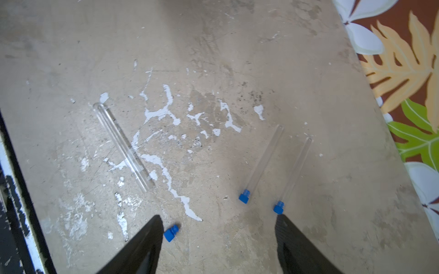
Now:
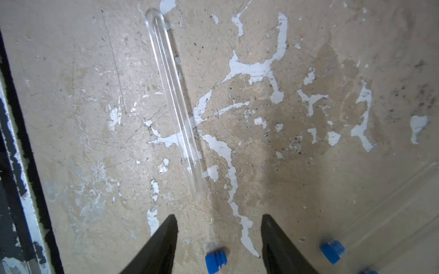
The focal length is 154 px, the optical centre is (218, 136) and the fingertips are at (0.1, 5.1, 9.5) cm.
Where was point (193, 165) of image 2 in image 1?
[139, 175]
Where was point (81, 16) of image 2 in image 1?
[57, 118]
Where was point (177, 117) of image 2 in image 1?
[122, 151]
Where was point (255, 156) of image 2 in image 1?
[175, 156]
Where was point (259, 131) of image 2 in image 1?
[173, 142]
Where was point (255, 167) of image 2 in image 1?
[178, 163]
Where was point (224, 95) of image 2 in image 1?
[147, 130]
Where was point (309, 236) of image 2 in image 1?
[229, 194]
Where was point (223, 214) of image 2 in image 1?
[168, 199]
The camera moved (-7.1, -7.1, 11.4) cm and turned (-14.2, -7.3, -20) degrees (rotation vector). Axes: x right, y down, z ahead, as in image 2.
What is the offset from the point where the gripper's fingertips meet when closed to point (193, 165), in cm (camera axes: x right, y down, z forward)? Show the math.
Same point in image 1: (139, 175)
Lens distortion: small
Corrected for the turn = (139, 175) rotated by (14.2, 7.3, 20) degrees = (161, 112)
Disparity in y = 112 - 165 = -53 px
Pixels from centre = 112 - 136 = -24 px
Depth = (focal length · move down - pixels from centre · move ahead) / disparity = (154 · (-7.1) - (-24) · 11.4) / (-53) = (-1093.4 - (-273.6)) / (-53) = -819.8 / (-53) = 15.5 cm
Right of the camera ≈ -2.6 cm
Down from the camera ≈ 2.7 cm
From the fingertips = (right, down, depth) - fingertips = (-2.6, 2.7, 15.5) - (0.1, 5.1, 9.5) = (-2.7, -2.4, 6.0) cm
Between the fingers? no
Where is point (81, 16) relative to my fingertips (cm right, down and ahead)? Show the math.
Same point in image 1: (57, 118)
Lens distortion: small
Corrected for the turn = (57, 118) rotated by (14.2, 7.3, 20) degrees = (101, 31)
Disparity in x = 101 - 81 = 20 px
Pixels from centre = 101 - 218 = -117 px
Depth = (focal length · move right - pixels from centre · move ahead) / disparity = (154 · (-7.1) - (-117) · 11.4) / 20 = (-1093.4 - (-1333.8)) / 20 = 240.4 / 20 = 12.0 cm
Right of the camera ≈ -10.8 cm
Down from the camera ≈ -8.7 cm
From the fingertips = (right, down, depth) - fingertips = (-10.8, -8.7, 12.0) - (0.1, 5.1, 9.5) = (-10.9, -13.8, 2.5) cm
Between the fingers? no
